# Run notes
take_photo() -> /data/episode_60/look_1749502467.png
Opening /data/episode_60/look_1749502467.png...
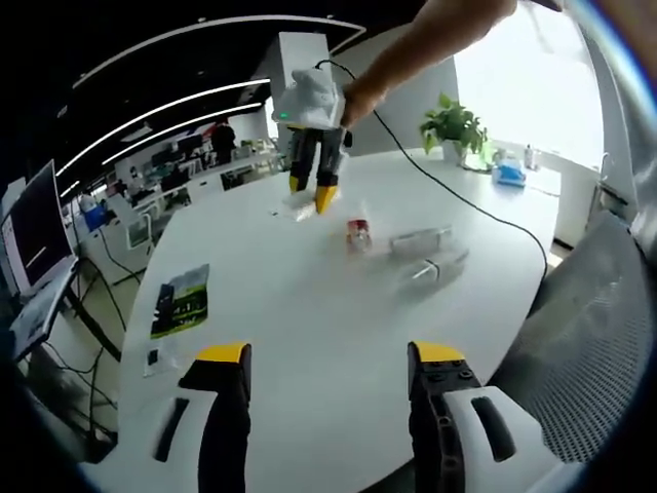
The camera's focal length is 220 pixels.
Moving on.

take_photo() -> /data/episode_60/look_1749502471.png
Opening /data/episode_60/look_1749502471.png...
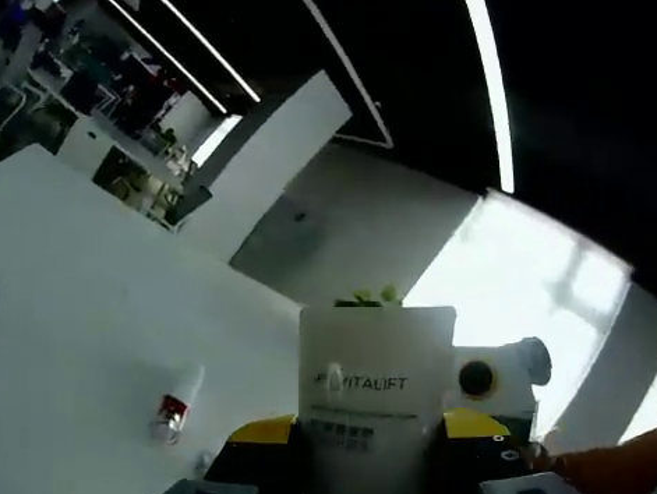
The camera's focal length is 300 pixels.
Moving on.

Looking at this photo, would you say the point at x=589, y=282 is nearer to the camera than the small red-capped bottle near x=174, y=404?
No.

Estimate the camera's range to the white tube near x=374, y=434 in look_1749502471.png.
About 8.0 centimeters.

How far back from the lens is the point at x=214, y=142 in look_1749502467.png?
About 340.2 centimeters.

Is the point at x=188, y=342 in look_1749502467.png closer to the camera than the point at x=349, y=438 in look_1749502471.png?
No.

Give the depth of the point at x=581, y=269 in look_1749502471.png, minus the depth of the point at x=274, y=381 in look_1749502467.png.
172.0 centimeters.

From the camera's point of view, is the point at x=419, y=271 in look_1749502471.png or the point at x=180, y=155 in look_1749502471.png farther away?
The point at x=180, y=155 in look_1749502471.png.

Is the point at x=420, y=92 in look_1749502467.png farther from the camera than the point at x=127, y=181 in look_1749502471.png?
No.

